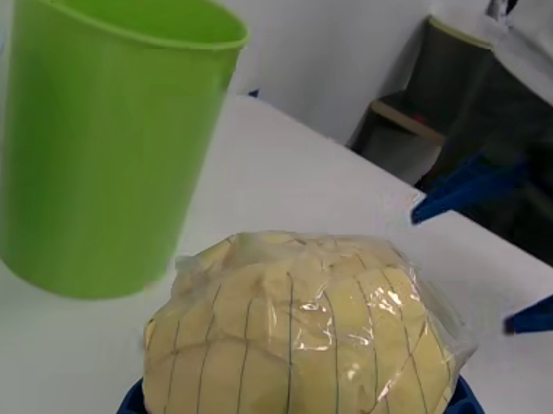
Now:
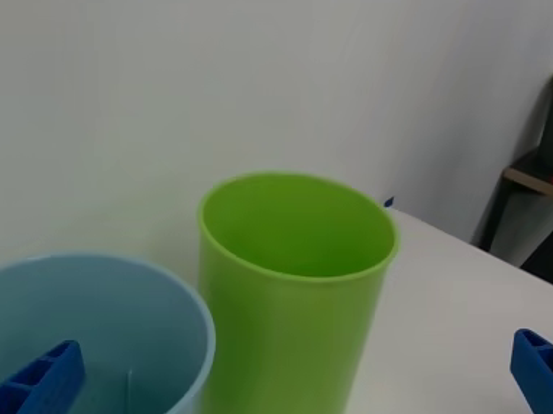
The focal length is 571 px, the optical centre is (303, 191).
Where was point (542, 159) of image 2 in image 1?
[409, 100]
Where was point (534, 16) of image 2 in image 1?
out of view
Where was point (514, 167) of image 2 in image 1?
[382, 100]
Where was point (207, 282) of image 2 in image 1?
[14, 44]
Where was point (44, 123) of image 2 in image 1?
out of view
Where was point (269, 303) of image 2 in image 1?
[87, 64]
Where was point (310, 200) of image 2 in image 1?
[158, 8]
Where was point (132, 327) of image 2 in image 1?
out of view
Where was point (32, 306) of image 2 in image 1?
out of view
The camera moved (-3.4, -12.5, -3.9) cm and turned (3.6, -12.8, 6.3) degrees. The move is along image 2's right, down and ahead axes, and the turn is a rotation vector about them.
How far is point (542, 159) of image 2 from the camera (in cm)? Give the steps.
In image 1: (409, 100)
Lens distortion: small
Corrected for the turn = (409, 100) rotated by (-3.6, 12.8, -6.3) degrees = (538, 113)
Disparity in y = 113 − 159 = -46 px
Pixels from centre = 113 − 191 = -78 px
Depth = (focal length × move down − pixels from centre × move ahead) / disparity = (571 × (-12.5) − (-78) × (-3.9)) / (-46) = (-7137.5 − 304.2) / (-46) = -7441.7 / (-46) = 161.8 cm
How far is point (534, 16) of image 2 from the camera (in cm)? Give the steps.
In image 1: out of view, so can't triangulate
Depth ≈ 119.9 cm
